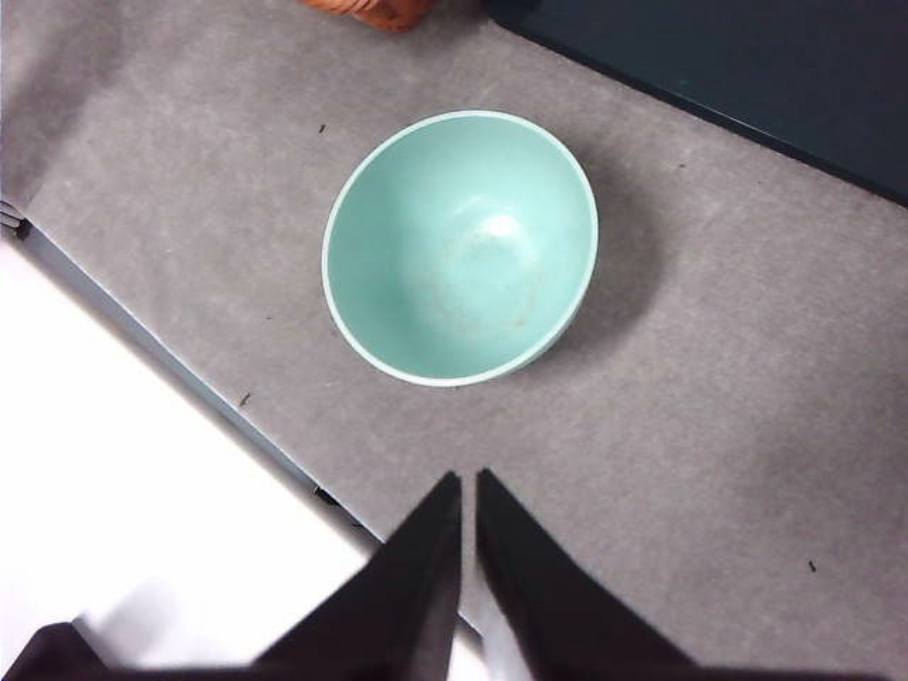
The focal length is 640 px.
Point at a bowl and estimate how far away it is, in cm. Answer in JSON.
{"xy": [461, 248], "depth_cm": 31.9}
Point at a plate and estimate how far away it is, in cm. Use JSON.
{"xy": [766, 71], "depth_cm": 29.4}
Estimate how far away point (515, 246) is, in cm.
31.3
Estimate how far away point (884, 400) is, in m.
0.256
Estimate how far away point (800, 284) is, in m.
0.274
